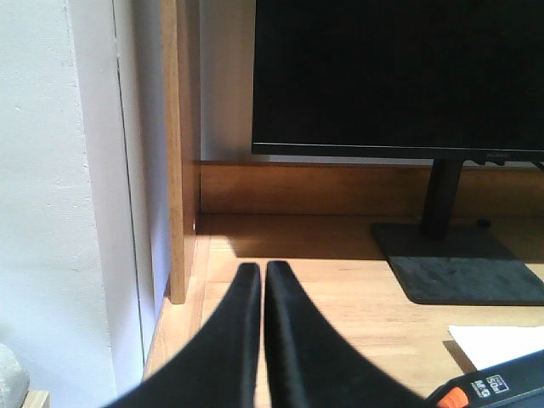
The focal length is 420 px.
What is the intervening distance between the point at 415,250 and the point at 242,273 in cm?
51.3

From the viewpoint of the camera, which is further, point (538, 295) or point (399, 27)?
point (538, 295)

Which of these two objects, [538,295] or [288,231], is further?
[288,231]

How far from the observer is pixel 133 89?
1.628 feet

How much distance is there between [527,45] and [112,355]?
21.63 inches

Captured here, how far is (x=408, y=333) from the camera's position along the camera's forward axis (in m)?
0.427

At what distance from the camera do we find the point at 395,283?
1.664 feet

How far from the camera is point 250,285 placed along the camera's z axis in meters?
0.099

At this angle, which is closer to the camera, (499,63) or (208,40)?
(499,63)

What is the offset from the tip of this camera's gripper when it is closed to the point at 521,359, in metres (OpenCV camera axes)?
(0.194, 0.099, 0.192)

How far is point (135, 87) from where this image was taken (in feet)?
1.647

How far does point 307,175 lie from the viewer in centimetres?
64.8

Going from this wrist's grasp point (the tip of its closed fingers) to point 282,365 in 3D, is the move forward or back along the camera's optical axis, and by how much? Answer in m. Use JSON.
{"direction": "back", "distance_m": 0.050}

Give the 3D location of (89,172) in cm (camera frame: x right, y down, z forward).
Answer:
(-15.9, -1.3, 38.8)

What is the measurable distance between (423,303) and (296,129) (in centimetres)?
24.3

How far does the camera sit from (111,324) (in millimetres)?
463

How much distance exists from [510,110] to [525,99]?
18 mm

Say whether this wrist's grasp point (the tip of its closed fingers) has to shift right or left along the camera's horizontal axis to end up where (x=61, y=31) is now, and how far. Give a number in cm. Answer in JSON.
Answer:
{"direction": "left", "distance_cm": 16.0}

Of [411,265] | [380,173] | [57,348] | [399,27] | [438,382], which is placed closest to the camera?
[438,382]

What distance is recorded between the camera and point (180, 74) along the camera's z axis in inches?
14.94

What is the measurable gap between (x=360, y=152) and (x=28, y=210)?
0.338m

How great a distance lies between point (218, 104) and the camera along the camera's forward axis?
24.47 inches

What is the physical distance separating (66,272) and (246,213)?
1.008 ft

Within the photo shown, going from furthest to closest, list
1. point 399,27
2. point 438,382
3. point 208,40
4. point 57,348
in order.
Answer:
point 208,40 → point 57,348 → point 399,27 → point 438,382

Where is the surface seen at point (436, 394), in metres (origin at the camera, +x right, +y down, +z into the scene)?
(0.130, 0.155, 0.313)

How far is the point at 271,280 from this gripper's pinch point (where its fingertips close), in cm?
2.0

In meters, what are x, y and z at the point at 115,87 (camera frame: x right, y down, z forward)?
(-0.155, -0.106, 0.445)
